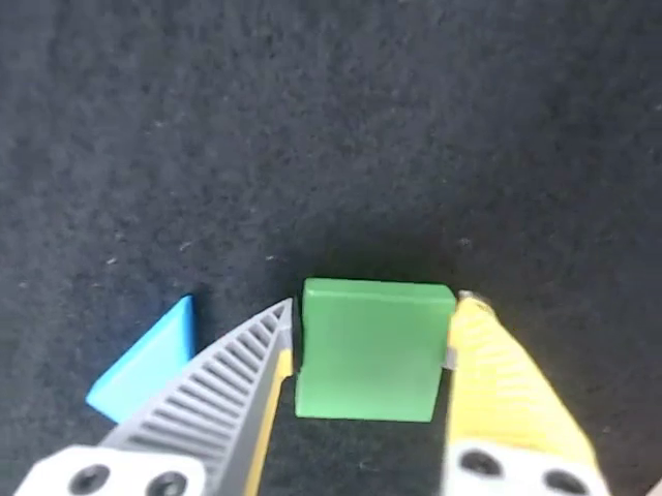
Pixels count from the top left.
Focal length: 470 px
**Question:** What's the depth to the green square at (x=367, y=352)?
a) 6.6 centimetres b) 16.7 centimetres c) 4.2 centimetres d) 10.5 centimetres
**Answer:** d

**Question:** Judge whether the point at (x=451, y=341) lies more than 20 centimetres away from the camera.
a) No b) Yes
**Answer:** a

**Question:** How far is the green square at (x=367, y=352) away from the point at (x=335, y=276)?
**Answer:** 1.9 centimetres

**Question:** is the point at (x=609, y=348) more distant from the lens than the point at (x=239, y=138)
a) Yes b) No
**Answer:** a

